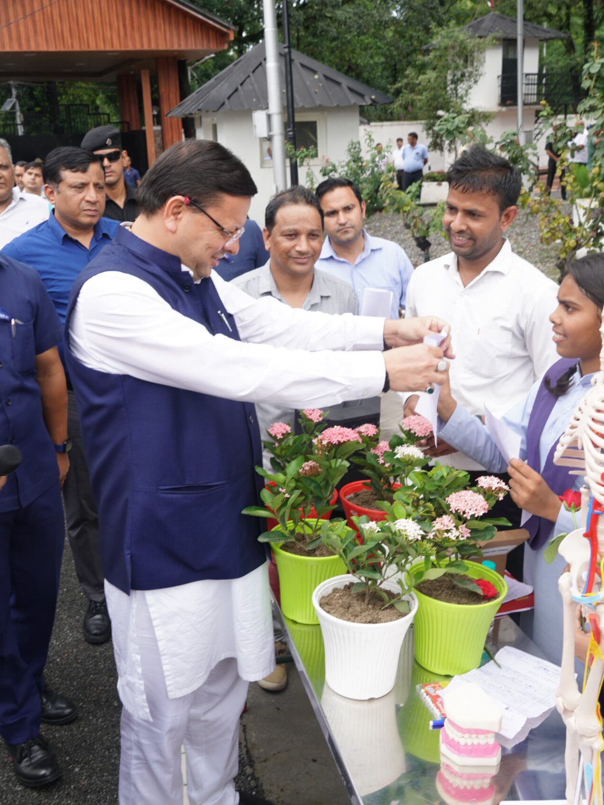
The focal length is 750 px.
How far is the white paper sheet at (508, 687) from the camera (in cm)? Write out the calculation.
Endpoints: (560, 671), (497, 740)
True size ≈ 22.0 cm
Size in pixels = √((560 − 497)² + (740 − 671)²) = 93 px
Depth = focal length × true size / size in pixels = 750 × 22.0 / 93 = 177.4 cm
